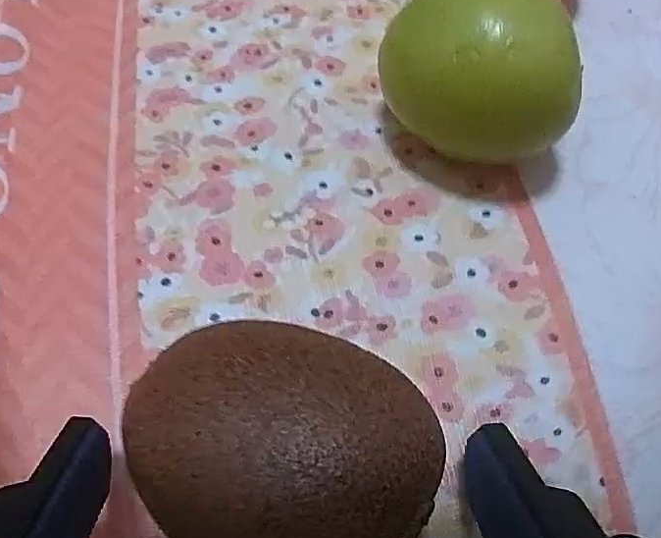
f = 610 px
I'm trying to tell which is farther from the camera, point (297, 11) or point (111, 360). Use a full sentence.
Answer: In terms of distance to the camera, between point (297, 11) and point (111, 360) the larger belongs to point (297, 11).
From the camera, how far is point (35, 131)? Measure in cm. Use a full sentence.
Answer: Relative to the camera, point (35, 131) sits at a depth of 17.4 cm.
How far back from the lens is point (185, 71)? Measure in cm. Use a full sentence.
Answer: Looking through the camera, point (185, 71) is about 18.8 cm away.
What depth does the camera see point (291, 74) at? Measure in cm. Use a full sentence.
Answer: In this image, the depth of point (291, 74) is roughly 18.7 cm.
Please compare point (562, 217) and point (153, 426) and say which is nearer to the camera. Use a full sentence.
Answer: Out of point (562, 217) and point (153, 426), closest to the camera is point (153, 426).
